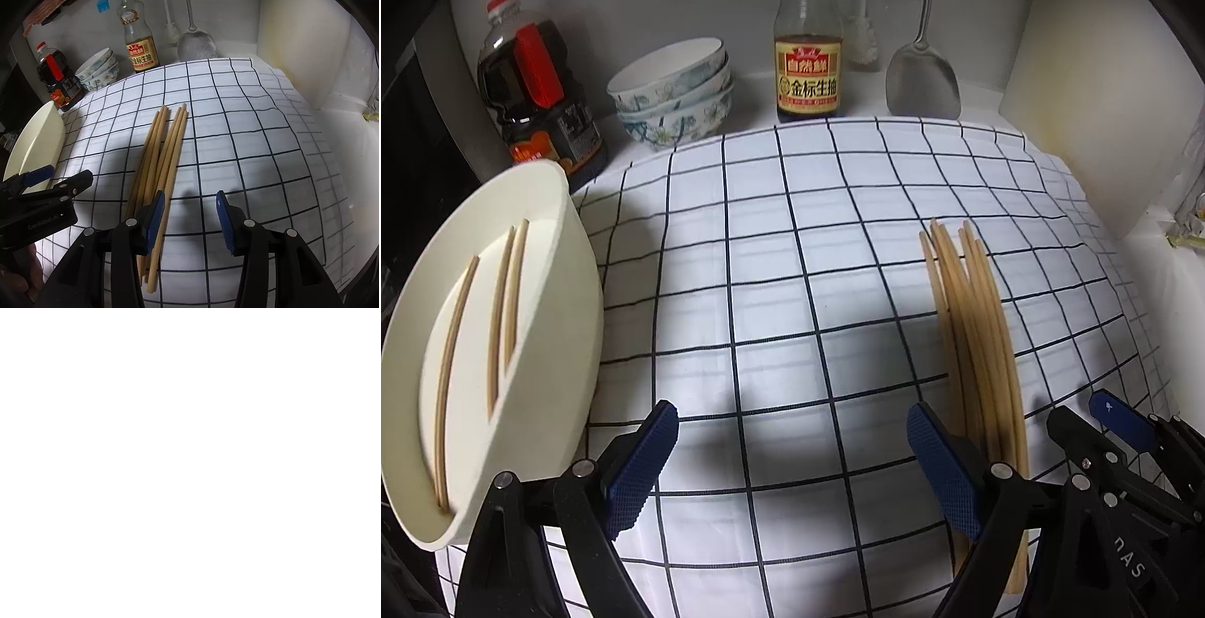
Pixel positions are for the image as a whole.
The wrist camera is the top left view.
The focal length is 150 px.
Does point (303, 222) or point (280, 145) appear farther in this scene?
point (280, 145)

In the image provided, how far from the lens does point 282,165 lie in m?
0.151

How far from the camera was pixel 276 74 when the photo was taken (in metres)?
0.234

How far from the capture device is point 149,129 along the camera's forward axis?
0.207 metres

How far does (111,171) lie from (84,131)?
0.462 ft

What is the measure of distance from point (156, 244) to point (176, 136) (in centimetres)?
13.3

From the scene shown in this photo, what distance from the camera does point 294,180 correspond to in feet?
0.459

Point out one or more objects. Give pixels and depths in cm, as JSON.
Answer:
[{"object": "soy sauce bottle", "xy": [140, 49], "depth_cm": 23.8}]

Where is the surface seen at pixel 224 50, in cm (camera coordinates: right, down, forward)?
(10.1, -32.4, 32.9)

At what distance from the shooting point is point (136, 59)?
260 millimetres

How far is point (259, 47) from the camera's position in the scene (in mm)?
294

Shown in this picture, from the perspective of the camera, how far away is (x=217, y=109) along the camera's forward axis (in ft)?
0.685

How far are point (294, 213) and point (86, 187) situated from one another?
222mm

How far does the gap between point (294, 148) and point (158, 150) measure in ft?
0.591

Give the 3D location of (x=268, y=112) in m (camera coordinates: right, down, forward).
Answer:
(0.121, -0.075, 0.192)

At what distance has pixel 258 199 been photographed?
13.9 cm

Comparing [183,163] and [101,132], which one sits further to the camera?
[101,132]

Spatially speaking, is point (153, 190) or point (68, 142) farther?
point (68, 142)
